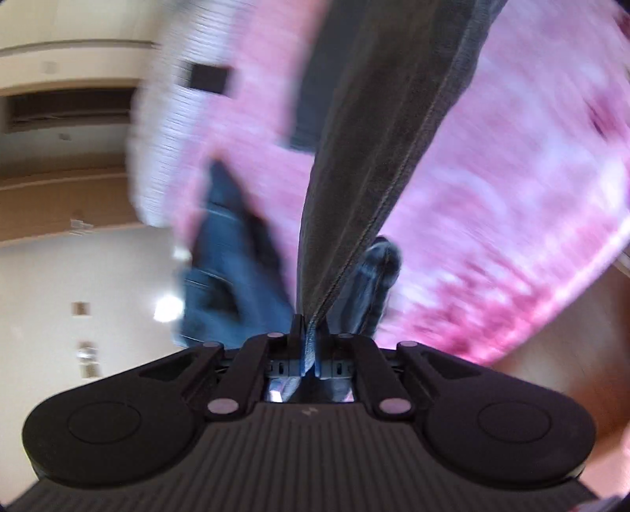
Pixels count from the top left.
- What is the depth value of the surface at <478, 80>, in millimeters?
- 215 mm
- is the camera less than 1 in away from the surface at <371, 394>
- no
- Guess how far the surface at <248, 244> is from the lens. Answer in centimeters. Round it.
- 52 cm
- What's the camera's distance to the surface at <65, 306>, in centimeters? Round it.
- 130 cm
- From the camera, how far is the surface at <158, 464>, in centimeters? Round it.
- 4 cm
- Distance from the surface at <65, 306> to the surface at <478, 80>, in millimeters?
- 2077 mm
